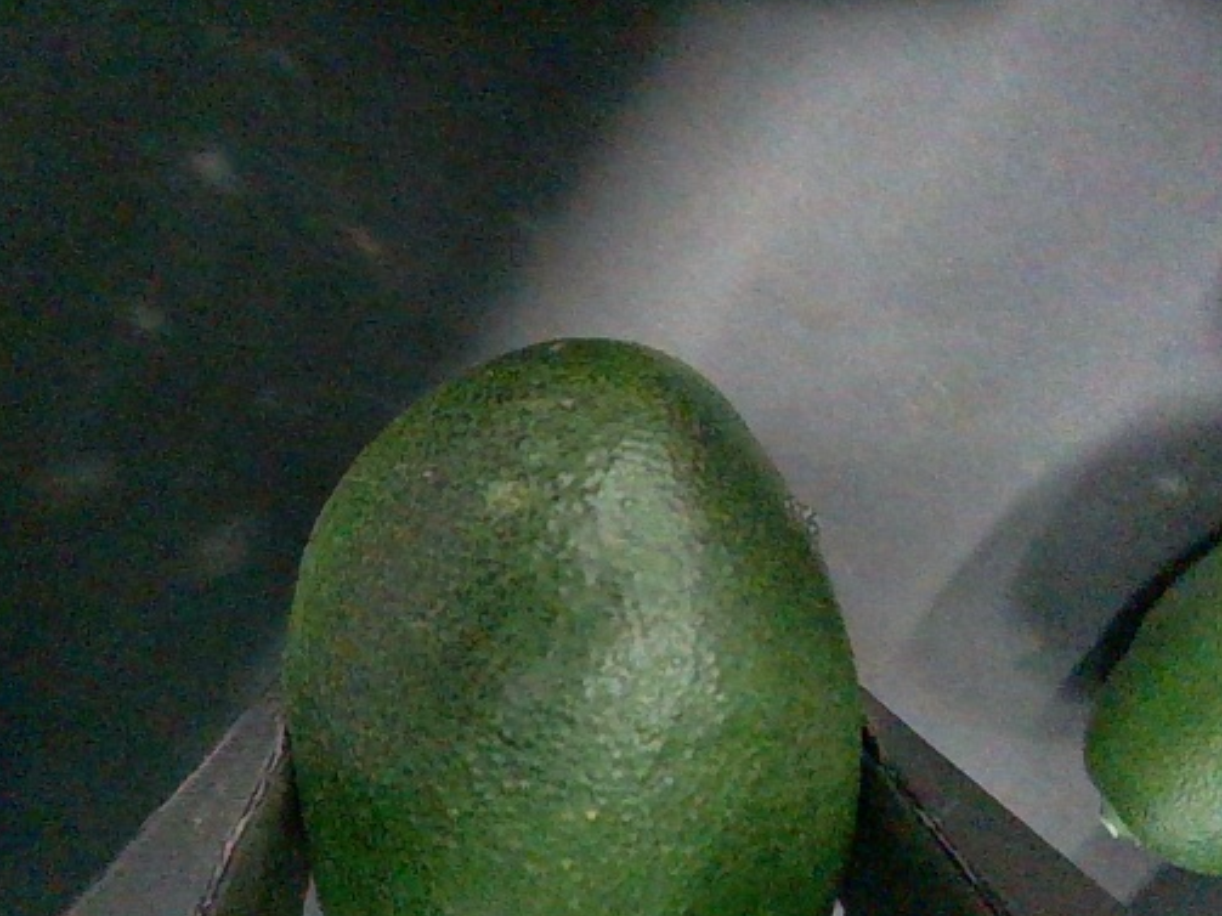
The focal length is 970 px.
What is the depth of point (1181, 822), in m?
0.150
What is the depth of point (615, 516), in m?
0.077
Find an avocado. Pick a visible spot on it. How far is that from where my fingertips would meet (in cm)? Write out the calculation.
Where the fingertips would meet: at (564, 710), depth ≈ 10.0 cm
Avocado: at (574, 703), depth ≈ 7.4 cm
Ahead = object depth - fingertip depth = 7.4 - 10.0 = -2.6 cm
Right of the fingertips ≈ -0.1 cm
Down from the fingertips ≈ -0.6 cm
Distance = sqrt(ahead^2 + right^2 + down^2) = sqrt((-2.6)^2 + (-0.1)^2 + (-0.6)^2) = 2.7 cm
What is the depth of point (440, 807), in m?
0.077
